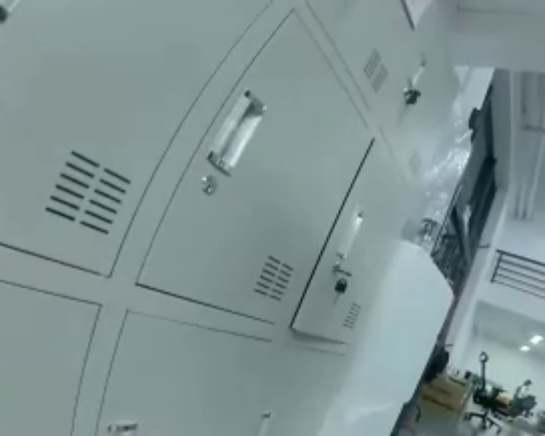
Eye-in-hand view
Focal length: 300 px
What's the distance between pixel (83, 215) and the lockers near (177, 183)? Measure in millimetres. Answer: ~103 millimetres
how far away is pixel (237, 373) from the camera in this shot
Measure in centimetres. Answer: ~43.4 centimetres
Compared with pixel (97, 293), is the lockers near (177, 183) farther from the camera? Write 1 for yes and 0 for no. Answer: 1
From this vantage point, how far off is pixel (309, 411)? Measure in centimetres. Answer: ~57.9 centimetres
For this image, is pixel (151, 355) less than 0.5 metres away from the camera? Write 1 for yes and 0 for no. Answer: 1
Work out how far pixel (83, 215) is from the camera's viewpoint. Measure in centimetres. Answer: ~28.8 centimetres
